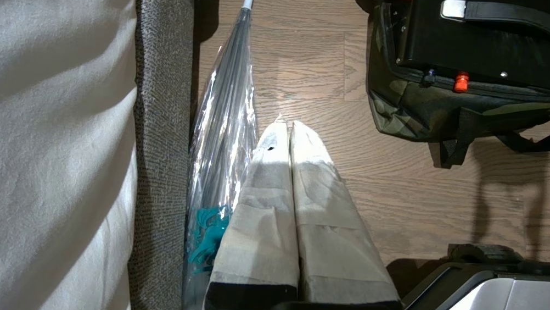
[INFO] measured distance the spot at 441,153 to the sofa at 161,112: 49.5 cm
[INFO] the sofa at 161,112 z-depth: 36.6 cm
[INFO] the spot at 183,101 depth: 46.5 cm
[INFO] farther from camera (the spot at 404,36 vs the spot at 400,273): The spot at 400,273
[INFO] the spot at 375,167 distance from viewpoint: 64.0 cm
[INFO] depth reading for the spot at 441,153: 64.0 cm
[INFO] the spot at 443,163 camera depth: 63.5 cm
